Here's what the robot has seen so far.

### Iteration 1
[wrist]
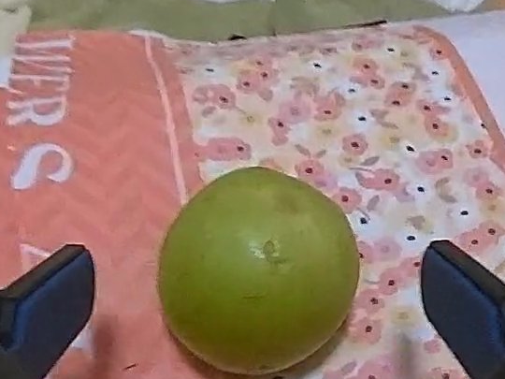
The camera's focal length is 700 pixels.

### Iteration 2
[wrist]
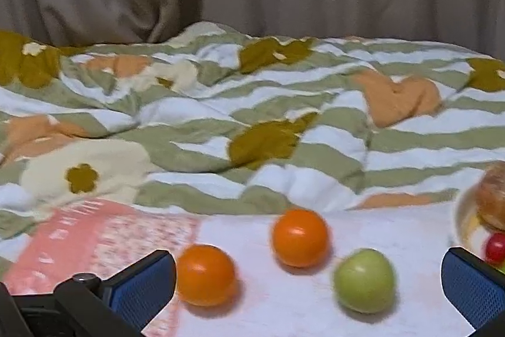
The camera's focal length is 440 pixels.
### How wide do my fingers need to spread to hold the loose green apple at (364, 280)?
The span of the loose green apple at (364, 280) from edge to edge is 0.055 meters.

